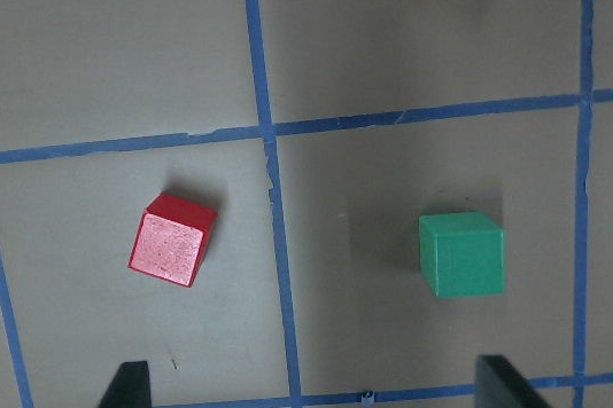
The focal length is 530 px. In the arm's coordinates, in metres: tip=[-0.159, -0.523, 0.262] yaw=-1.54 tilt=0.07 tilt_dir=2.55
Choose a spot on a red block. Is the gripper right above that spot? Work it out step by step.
Red block: pixel (176, 226)
Spot straight below the gripper: (297, 196)
Offset right in the picture ≈ -0.087 m
Offset up in the picture ≈ -0.010 m
Picture right, in the arm's axes = (cos(yaw), sin(yaw)) = (cos(-1.54), sin(-1.54)) = (0.031, -1.000)
Picture up, in the arm's axes = (-sin(yaw), cos(yaw)) = (1.000, 0.031)
Move = offset right · picture right + offset up · picture up = -0.087 · (0.031, -1.000) + (-0.010) · (1.000, 0.031) = (-0.013, 0.087) m
Goal = tip + move = (-0.159, -0.523) + (-0.013, 0.087) = (-0.172, -0.436) m
Length of the move = √((-0.013)² + 0.087²) = 0.088 m
Lined up (within 0.02 m)? 0.088 ≥ 0.02, so no
